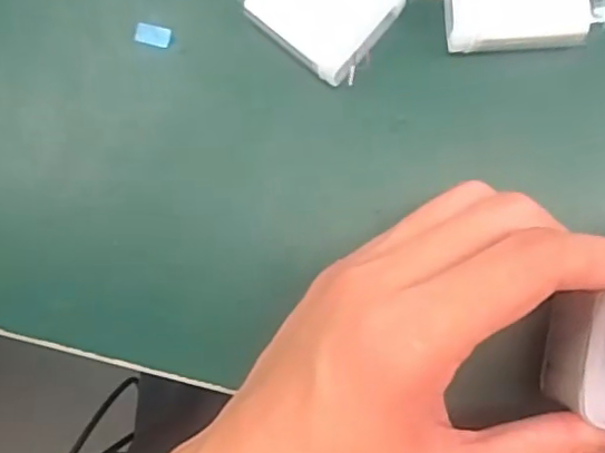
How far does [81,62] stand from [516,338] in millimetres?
210

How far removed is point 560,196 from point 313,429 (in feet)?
0.42

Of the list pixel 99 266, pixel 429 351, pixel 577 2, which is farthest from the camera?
pixel 99 266

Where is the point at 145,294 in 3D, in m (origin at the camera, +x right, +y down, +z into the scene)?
(-0.064, 0.028, 0.264)

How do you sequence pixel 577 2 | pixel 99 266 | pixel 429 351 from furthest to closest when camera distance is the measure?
1. pixel 99 266
2. pixel 577 2
3. pixel 429 351

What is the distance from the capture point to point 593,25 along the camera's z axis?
24.0 centimetres

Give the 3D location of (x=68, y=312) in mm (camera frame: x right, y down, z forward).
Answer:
(-96, 35, 264)

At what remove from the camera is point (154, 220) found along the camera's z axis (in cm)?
26.8

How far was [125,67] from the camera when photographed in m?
0.27

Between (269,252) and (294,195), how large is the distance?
0.081ft

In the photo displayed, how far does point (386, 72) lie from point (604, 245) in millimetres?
107

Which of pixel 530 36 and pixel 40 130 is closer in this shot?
pixel 530 36

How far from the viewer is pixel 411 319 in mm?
177

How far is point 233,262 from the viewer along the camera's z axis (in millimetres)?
264

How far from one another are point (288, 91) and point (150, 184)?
0.220 ft

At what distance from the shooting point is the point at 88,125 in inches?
10.62

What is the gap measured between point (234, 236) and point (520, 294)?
0.12m

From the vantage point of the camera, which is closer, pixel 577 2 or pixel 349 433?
pixel 349 433

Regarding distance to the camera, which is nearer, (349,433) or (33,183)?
(349,433)

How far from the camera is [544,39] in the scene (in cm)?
24.3

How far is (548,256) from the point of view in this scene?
0.597 ft

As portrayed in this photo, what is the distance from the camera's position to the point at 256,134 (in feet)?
0.87

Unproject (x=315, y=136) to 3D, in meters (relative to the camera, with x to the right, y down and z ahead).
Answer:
(0.004, -0.035, 0.261)
